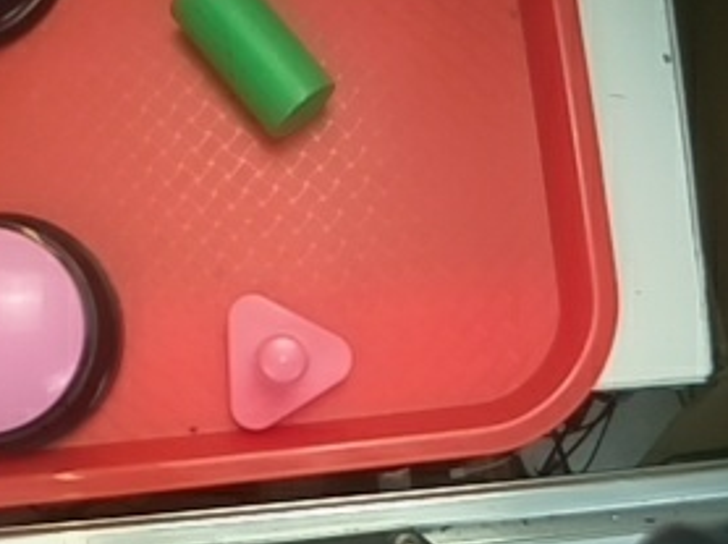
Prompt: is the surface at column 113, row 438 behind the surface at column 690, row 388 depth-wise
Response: No.

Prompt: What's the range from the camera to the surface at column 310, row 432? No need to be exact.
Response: Roughly 0.31 m.

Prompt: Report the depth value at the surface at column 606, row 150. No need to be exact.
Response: Roughly 0.35 m.

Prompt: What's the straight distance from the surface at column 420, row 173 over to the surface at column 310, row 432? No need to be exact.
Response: Roughly 0.11 m.

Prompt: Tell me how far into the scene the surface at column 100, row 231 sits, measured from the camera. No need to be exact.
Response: Roughly 0.31 m.

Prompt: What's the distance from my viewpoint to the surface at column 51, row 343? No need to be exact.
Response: Roughly 0.28 m.

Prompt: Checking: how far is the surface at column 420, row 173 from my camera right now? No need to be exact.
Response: Roughly 0.33 m.

